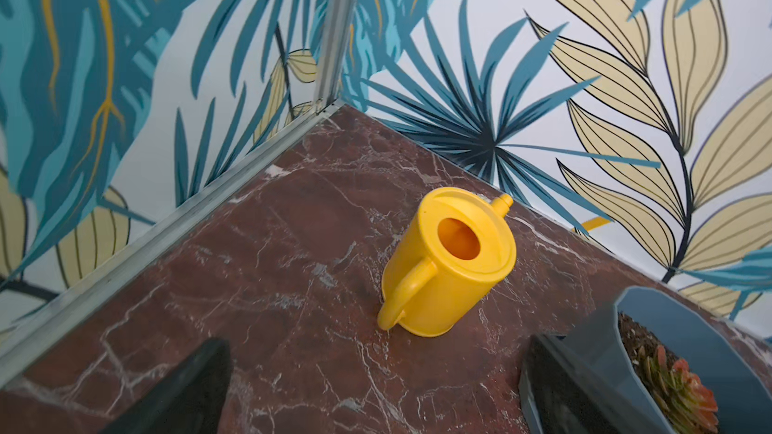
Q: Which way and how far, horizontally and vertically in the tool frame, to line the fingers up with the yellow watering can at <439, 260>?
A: It's 5.0 cm right and 8.7 cm down.
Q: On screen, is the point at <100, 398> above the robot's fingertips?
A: No.
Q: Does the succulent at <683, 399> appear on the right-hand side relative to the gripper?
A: Yes.
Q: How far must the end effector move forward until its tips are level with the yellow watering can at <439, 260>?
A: That'd be 13.4 cm.
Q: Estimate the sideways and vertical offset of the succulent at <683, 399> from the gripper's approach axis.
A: Move the gripper 23.8 cm right and 17.0 cm down.
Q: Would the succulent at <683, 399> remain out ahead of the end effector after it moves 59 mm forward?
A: Yes.
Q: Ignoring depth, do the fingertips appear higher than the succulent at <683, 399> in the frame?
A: Yes.
